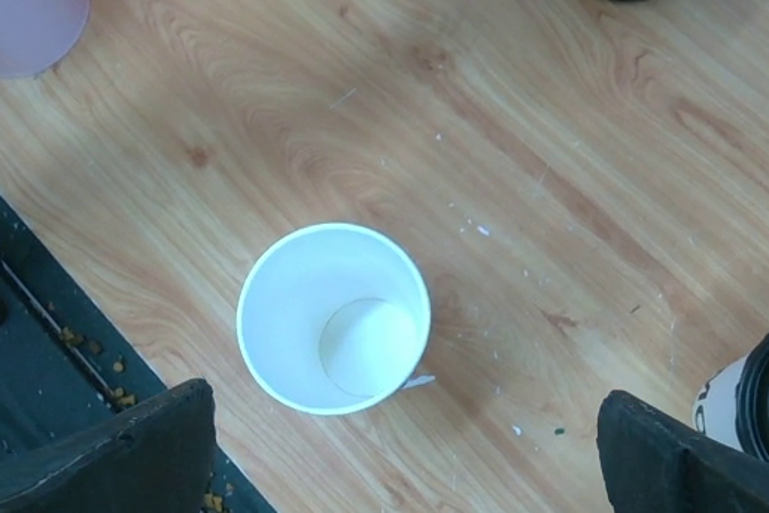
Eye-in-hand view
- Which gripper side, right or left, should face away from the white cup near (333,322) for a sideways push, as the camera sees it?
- right
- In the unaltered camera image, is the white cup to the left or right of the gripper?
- left
